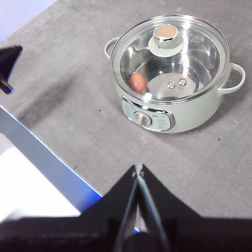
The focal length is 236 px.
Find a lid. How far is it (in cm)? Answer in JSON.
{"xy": [197, 39], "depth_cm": 51.8}
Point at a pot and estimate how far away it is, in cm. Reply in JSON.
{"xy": [176, 113], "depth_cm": 45.0}
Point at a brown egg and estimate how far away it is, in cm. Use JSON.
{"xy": [138, 82], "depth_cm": 57.0}
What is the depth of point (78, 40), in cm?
74.6
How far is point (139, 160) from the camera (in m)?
0.522
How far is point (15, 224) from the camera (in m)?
0.055
